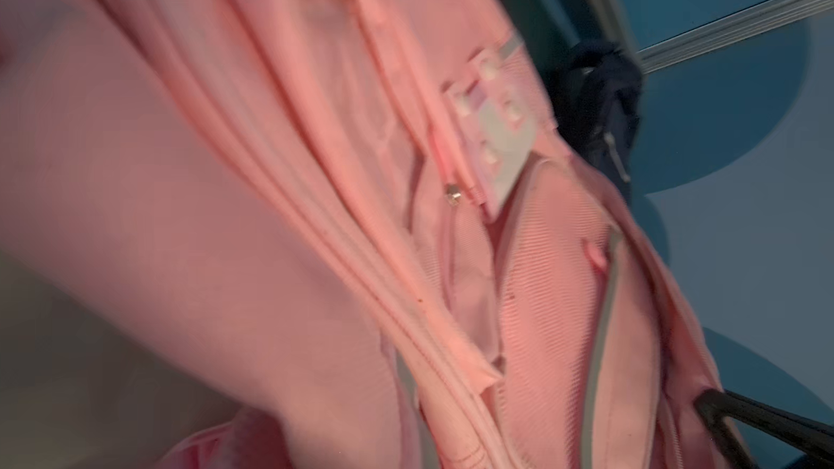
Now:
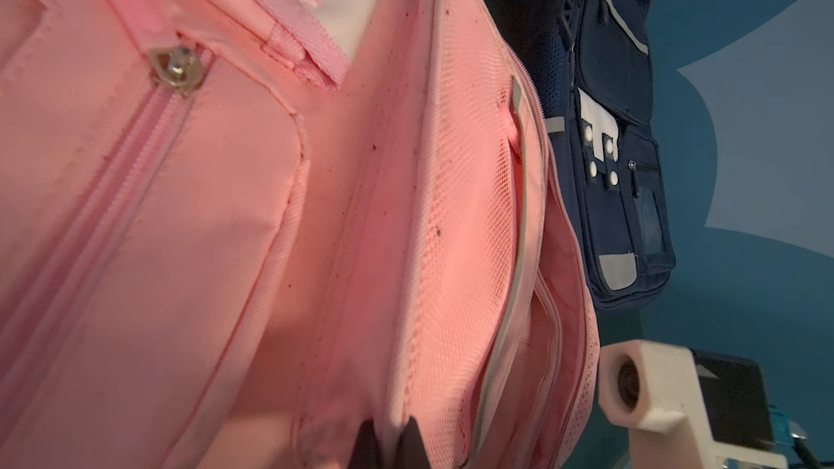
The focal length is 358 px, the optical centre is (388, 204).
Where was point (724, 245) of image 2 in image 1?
hidden
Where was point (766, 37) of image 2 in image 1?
[702, 187]
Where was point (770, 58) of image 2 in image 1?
[705, 202]
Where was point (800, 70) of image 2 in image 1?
[722, 213]
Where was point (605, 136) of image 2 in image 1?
hidden
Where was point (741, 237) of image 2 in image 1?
hidden
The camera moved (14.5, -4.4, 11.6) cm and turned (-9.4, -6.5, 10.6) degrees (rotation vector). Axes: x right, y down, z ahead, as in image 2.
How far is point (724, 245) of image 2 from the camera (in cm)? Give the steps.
Match in image 1: hidden, so can't triangulate
Estimated depth ~ 43.6 cm
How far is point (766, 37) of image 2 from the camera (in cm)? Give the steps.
Match in image 1: (702, 187)
Lens distortion: small, but non-square pixels can throw off triangulation
Estimated depth ~ 41.0 cm
